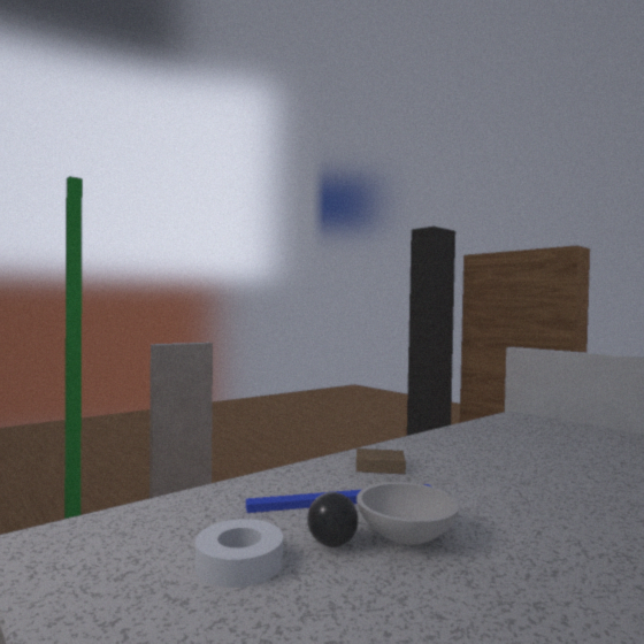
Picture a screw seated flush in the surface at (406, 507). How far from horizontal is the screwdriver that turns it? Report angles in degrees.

45 deg

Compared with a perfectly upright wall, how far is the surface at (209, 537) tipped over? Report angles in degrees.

90 deg

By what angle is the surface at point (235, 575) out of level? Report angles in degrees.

90 deg

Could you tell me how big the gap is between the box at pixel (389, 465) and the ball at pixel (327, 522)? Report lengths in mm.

156 mm

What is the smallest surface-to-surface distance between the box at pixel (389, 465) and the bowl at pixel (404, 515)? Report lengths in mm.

111 mm

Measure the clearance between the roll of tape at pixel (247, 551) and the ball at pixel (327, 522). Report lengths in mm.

24 mm

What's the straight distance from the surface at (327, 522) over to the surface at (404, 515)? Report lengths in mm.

94 mm

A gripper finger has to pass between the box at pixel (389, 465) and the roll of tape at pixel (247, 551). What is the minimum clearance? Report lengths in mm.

196 mm

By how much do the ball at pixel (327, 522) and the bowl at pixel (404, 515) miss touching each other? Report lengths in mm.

4 mm

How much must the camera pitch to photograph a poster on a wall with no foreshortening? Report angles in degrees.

1 deg

